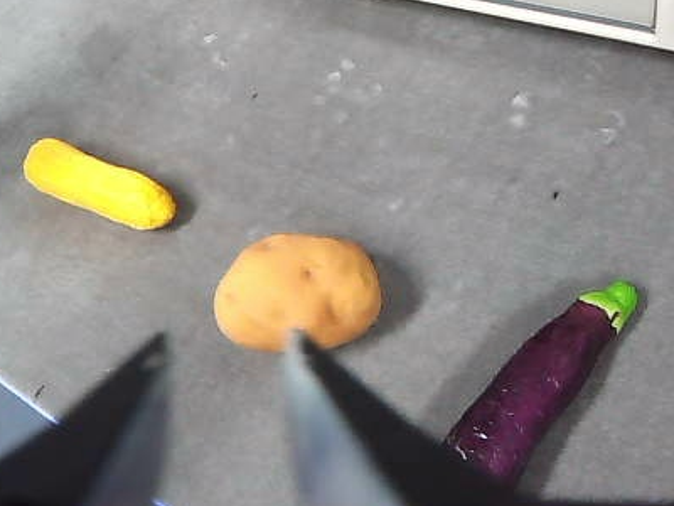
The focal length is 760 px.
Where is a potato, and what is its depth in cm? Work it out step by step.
Location: (305, 282)
Edge pixels: (216, 292), (379, 292)
Apparent size = 379 − 216 = 163 px
True size ≈ 8.7 cm
Depth = focal length × true size ÷ apparent size = 760 × 8.7 ÷ 163 = 40.6 cm
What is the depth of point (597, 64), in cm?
44.9
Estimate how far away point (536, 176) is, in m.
0.43
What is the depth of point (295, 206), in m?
0.48
